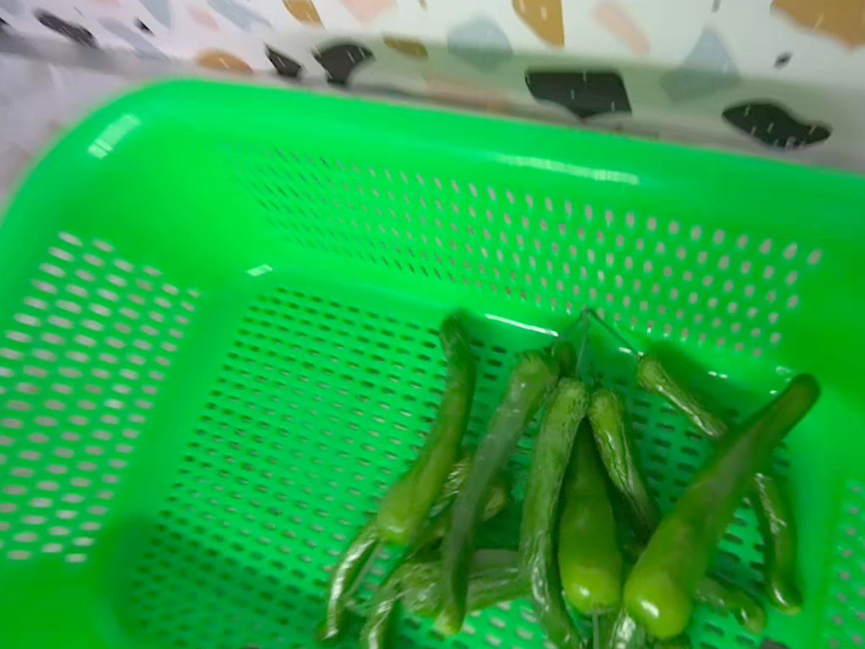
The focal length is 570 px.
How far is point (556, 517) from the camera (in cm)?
21.3
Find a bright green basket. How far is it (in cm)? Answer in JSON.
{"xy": [163, 415], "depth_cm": 29.2}
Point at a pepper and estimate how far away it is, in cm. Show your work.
Pixel: (674, 561)
Edges: (643, 625), (774, 397)
Apparent size = sqrt((774 - 643)**2 + (625 - 397)**2) = 263 px
Actual size ~ 9.0 cm
Depth = focal length * actual size / apparent size = 570 * 9.0 / 263 = 19.5 cm
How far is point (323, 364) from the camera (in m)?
0.29
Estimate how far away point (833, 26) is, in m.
0.23
